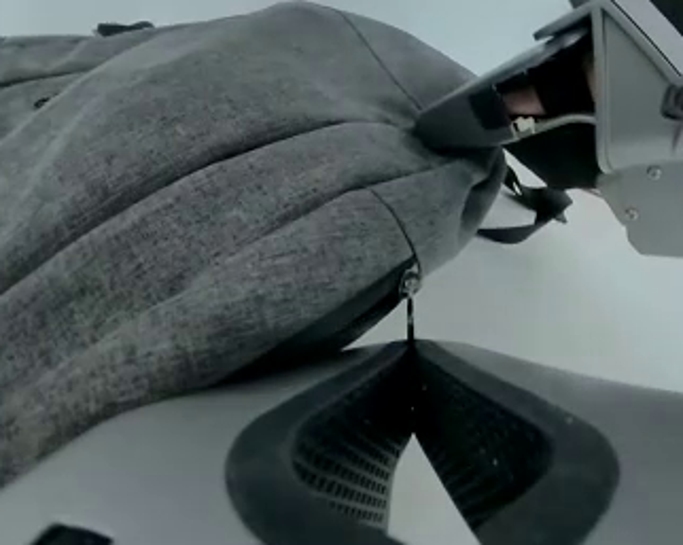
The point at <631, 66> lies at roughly 54 millimeters from the camera.
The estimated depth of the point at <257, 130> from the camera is 125 millimeters.
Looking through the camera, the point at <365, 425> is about 93 millimeters away.
